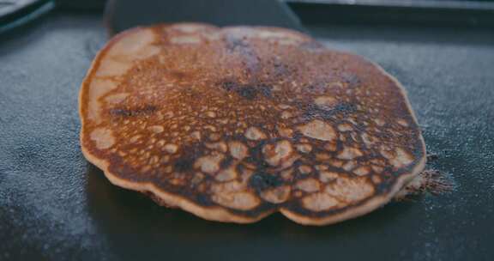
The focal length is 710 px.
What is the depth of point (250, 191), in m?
0.258
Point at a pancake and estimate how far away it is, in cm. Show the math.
Location: (247, 124)
Endpoints: (80, 98), (424, 152)
Apparent span = √((424 − 80)² + (152 − 98)²) = 348 px
True span ≈ 14.0 cm
Distance = focal length × true span ÷ apparent span = 710 × 14.0 ÷ 348 = 28.6 cm
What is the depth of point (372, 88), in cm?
31.9
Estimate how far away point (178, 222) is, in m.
0.258
